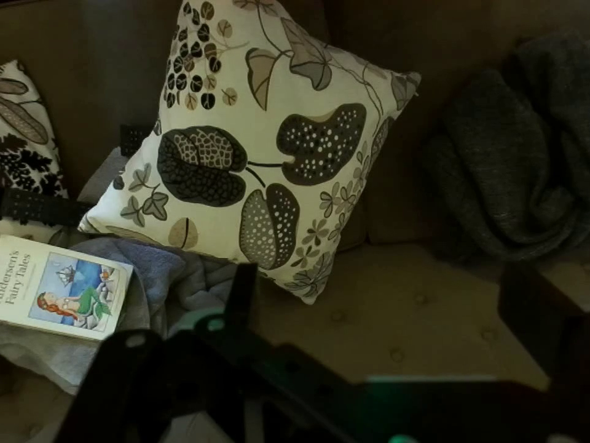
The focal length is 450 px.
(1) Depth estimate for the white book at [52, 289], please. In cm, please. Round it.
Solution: 70 centimetres
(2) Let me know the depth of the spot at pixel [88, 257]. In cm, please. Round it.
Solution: 72 centimetres
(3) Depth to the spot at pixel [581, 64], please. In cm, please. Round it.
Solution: 73 centimetres
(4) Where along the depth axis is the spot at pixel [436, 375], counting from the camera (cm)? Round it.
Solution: 72 centimetres
